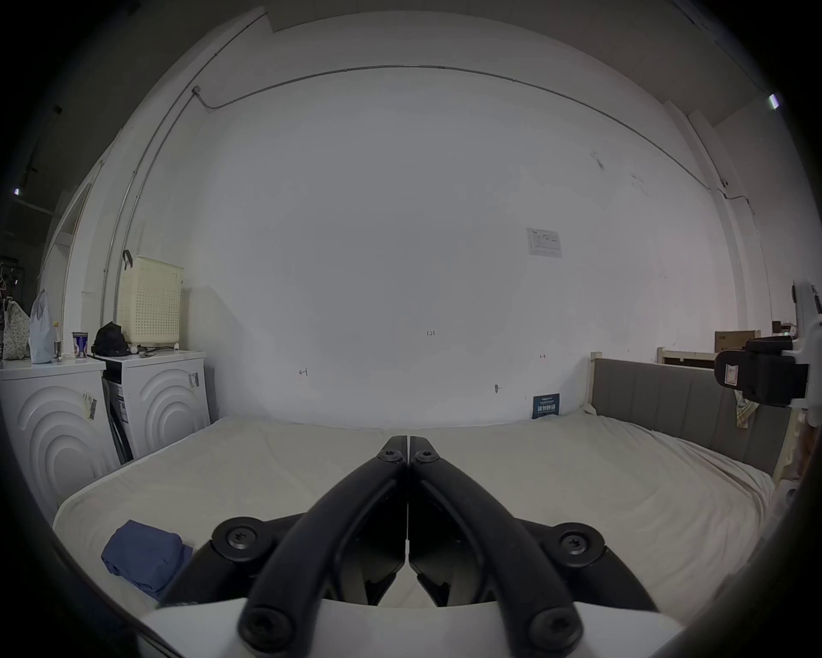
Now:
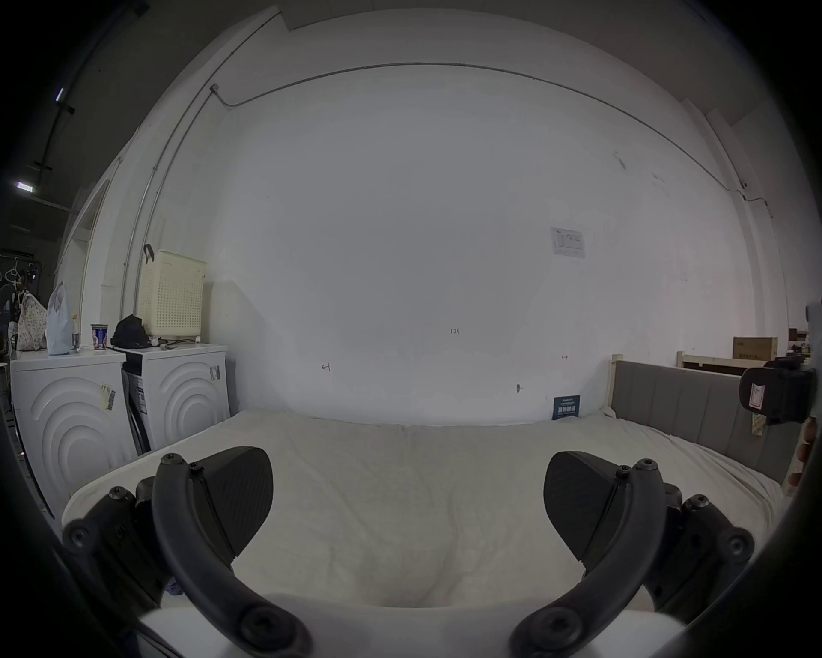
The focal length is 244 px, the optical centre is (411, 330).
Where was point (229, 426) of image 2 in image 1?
[209, 434]
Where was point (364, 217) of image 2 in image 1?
[340, 221]
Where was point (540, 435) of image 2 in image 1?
[519, 436]
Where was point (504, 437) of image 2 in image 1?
[483, 438]
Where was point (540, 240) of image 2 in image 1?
[516, 241]
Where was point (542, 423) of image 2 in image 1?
[522, 423]
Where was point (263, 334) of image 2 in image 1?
[241, 340]
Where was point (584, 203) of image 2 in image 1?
[561, 204]
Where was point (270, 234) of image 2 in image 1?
[247, 238]
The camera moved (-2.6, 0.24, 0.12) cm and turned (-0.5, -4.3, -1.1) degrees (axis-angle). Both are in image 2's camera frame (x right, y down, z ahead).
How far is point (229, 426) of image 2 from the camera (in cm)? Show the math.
Same point in image 1: (209, 434)
Lens distortion: too large to triangulate
Estimated depth: about 80.4 cm
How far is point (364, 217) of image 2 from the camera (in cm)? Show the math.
Same point in image 1: (340, 221)
Lens distortion: too large to triangulate
Estimated depth: about 119.3 cm
